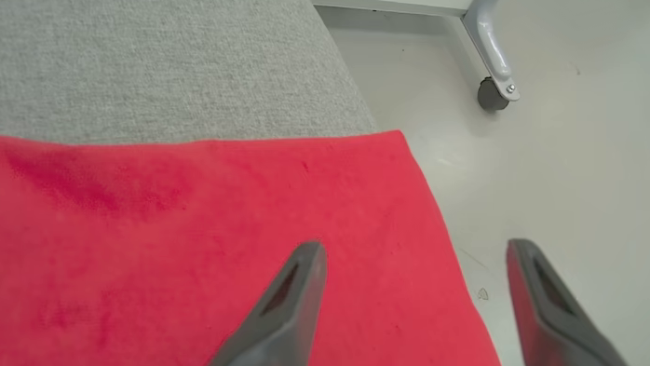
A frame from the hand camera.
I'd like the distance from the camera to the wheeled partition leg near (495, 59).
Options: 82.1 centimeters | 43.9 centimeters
82.1 centimeters
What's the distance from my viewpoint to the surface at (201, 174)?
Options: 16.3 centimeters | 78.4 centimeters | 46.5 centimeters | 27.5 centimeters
16.3 centimeters
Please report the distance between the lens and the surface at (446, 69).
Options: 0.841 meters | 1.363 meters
0.841 meters
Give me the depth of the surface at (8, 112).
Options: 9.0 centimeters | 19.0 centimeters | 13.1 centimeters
19.0 centimeters
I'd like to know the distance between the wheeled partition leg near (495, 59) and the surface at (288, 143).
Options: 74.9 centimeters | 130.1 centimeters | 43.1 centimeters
74.9 centimeters
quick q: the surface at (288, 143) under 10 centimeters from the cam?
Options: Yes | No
No
